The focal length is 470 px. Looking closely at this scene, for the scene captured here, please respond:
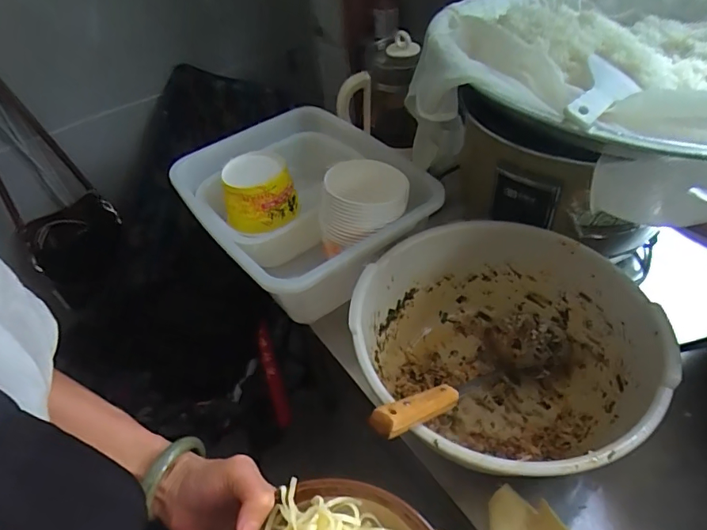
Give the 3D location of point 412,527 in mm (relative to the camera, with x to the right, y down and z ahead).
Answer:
(39, 176, 318)

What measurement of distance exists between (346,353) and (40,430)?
0.461 metres

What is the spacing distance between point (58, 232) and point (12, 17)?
506mm

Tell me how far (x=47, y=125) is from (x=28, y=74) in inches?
4.86

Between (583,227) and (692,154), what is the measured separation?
0.786 ft

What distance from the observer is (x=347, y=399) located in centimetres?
146.2

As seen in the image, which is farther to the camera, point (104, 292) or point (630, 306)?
point (104, 292)

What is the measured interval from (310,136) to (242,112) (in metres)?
0.387

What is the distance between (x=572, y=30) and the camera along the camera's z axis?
1.908ft

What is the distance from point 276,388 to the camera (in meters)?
1.154

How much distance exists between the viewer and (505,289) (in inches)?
26.14

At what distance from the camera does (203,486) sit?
0.342 metres

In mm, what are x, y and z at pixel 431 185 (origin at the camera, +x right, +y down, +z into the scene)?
(115, -117, 694)

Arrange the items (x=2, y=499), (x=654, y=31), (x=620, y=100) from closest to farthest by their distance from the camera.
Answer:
(x=2, y=499) < (x=620, y=100) < (x=654, y=31)

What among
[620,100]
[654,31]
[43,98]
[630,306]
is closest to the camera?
[620,100]

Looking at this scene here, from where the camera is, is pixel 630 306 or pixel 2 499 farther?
pixel 630 306

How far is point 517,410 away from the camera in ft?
1.956

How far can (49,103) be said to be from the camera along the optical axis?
1.187 metres

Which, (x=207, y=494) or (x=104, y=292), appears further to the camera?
(x=104, y=292)

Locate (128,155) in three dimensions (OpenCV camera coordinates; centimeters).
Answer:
(-61.8, -30.1, 130.2)

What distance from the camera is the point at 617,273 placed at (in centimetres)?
55.1

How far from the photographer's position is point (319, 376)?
1517 mm

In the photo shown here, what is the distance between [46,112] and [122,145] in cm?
18.3
